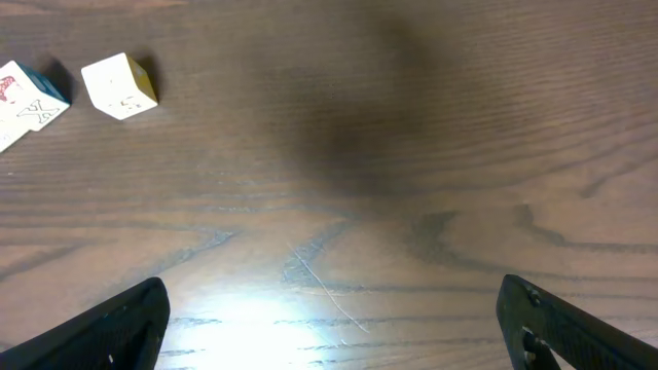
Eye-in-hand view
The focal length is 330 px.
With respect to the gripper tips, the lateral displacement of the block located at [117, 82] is 13.9 cm left.
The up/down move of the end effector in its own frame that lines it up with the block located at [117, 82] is 4.1 cm up.
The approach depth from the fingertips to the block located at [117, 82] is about 15.4 cm.
